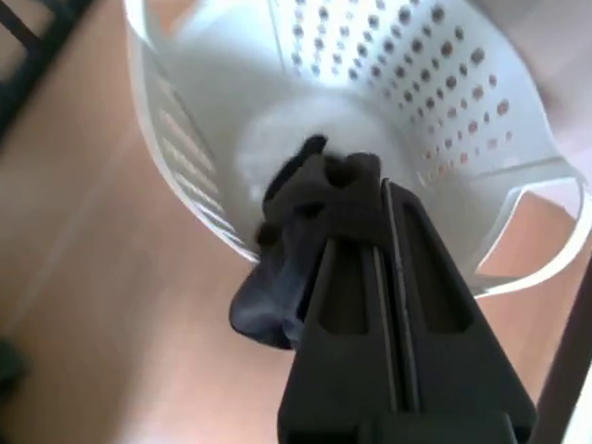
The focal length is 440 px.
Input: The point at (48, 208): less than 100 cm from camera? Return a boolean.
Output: true
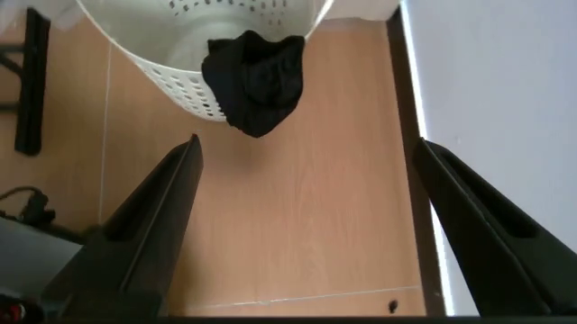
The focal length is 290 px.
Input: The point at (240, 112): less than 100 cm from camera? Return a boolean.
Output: true
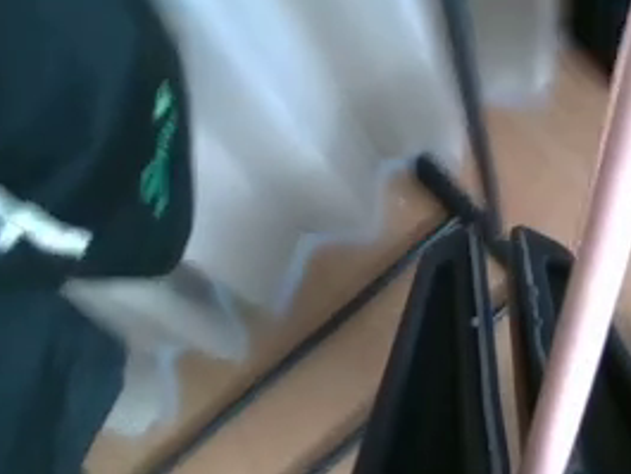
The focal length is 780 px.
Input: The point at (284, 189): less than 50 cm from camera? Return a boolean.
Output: false
